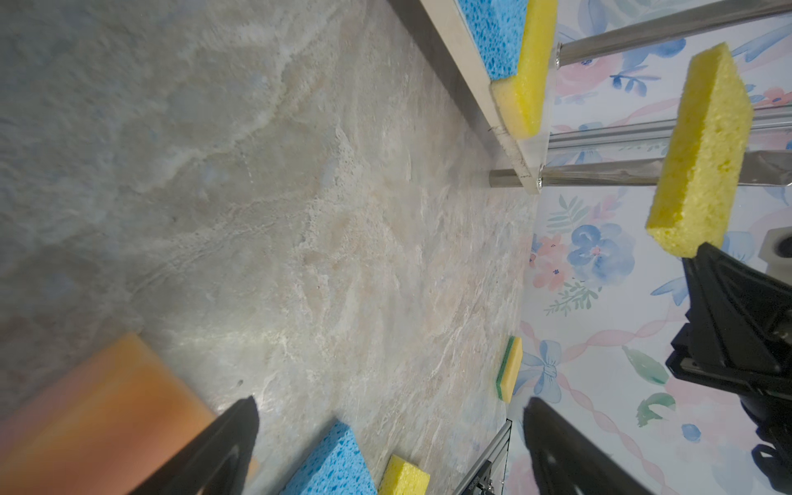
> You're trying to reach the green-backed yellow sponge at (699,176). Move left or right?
right
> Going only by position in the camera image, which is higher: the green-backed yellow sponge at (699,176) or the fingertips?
the green-backed yellow sponge at (699,176)
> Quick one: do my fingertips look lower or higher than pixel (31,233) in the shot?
lower
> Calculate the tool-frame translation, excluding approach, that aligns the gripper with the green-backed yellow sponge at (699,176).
21.3 cm to the right, 4.8 cm up
